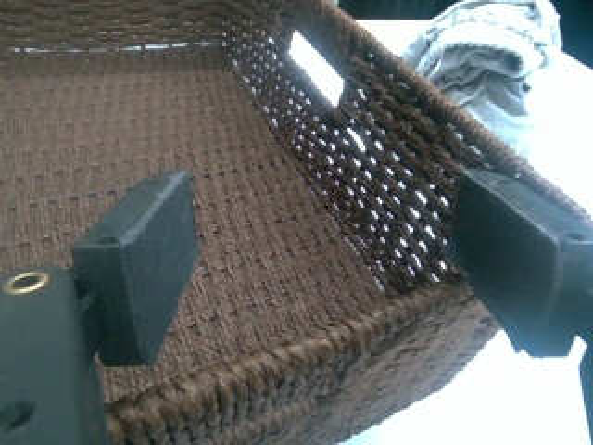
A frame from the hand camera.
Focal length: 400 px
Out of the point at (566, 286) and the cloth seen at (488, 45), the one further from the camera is the cloth seen at (488, 45).
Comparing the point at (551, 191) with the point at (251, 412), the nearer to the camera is the point at (251, 412).
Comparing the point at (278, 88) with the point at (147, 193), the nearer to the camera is the point at (147, 193).
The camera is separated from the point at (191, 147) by 0.30 metres.
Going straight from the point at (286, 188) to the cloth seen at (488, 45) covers 0.18 metres.
